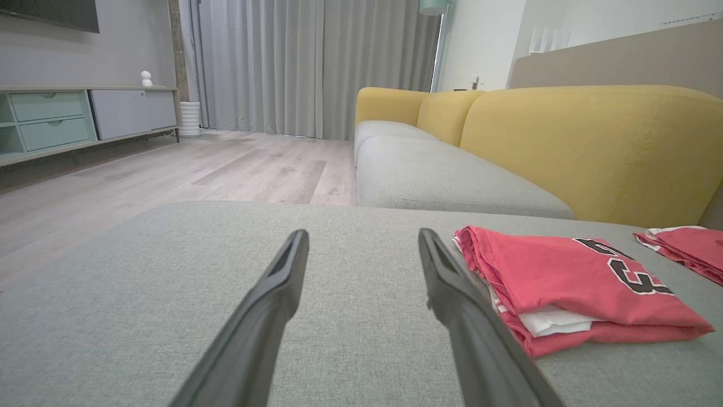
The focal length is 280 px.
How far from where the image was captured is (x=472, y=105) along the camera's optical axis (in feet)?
5.220

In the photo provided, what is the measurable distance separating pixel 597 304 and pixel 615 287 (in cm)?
4.4

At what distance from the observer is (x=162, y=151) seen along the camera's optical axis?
2266 mm

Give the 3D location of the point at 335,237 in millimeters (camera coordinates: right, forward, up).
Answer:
(-33, 364, -29)

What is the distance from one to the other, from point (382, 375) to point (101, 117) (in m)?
2.437

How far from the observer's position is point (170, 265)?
0.289 m

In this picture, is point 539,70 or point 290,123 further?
point 290,123

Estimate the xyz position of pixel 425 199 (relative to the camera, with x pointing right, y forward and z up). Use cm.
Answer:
(16.1, 69.2, 3.9)

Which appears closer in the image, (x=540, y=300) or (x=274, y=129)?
(x=540, y=300)

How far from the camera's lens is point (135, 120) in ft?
6.732

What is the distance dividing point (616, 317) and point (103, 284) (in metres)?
0.475

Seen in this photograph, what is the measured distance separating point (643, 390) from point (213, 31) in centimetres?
428.4

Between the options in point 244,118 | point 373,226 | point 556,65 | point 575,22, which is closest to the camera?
point 373,226

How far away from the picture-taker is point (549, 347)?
0.217 meters

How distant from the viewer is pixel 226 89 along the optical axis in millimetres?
3428

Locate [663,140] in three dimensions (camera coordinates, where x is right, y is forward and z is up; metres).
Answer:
(0.708, 0.606, 0.175)

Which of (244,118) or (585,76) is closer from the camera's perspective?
(585,76)

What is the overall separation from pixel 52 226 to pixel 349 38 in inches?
130.16

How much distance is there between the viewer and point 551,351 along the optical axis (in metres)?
0.217

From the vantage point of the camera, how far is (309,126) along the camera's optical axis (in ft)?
11.844

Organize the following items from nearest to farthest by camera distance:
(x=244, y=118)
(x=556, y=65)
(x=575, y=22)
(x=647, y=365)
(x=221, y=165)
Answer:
1. (x=647, y=365)
2. (x=556, y=65)
3. (x=575, y=22)
4. (x=221, y=165)
5. (x=244, y=118)

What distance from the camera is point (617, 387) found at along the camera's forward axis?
0.198 m

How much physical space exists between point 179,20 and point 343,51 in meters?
1.735
